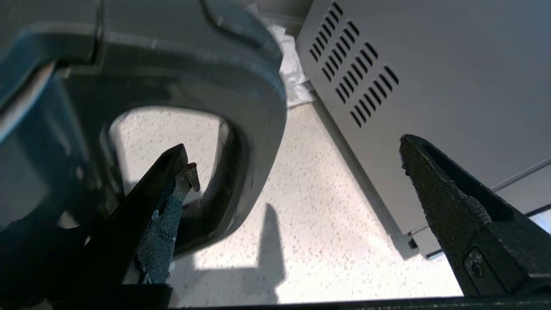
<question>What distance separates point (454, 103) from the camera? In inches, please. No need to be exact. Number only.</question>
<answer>9</answer>
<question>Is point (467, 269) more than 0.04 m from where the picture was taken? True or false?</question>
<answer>true</answer>
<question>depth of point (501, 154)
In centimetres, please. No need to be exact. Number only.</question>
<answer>21</answer>
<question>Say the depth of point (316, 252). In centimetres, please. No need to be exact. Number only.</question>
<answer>28</answer>
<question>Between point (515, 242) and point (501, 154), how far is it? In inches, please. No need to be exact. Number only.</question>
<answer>7</answer>
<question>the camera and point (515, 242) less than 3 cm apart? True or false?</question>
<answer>false</answer>
